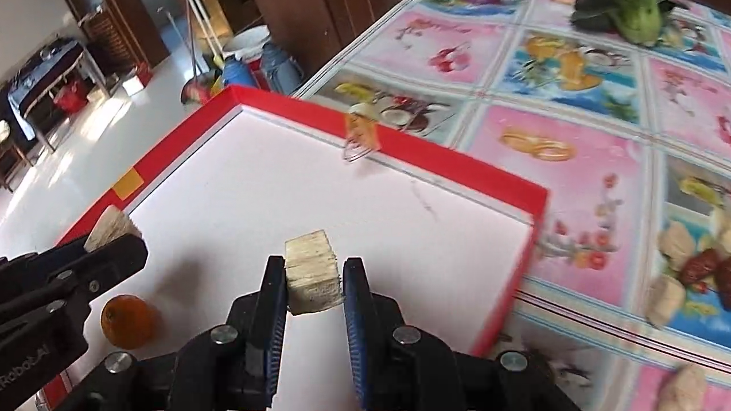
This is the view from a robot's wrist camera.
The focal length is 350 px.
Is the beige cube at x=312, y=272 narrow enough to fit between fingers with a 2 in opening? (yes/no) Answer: yes
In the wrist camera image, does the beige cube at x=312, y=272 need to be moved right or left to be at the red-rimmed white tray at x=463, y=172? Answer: right
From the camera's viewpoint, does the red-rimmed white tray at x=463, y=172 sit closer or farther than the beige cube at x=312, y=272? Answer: farther
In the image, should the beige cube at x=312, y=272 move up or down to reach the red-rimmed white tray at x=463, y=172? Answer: up
